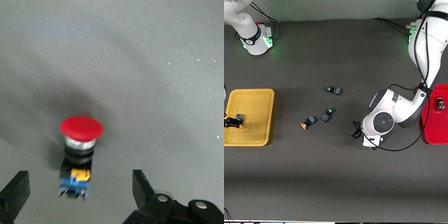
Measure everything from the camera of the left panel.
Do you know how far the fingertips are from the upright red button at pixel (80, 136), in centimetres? 4.4 centimetres.
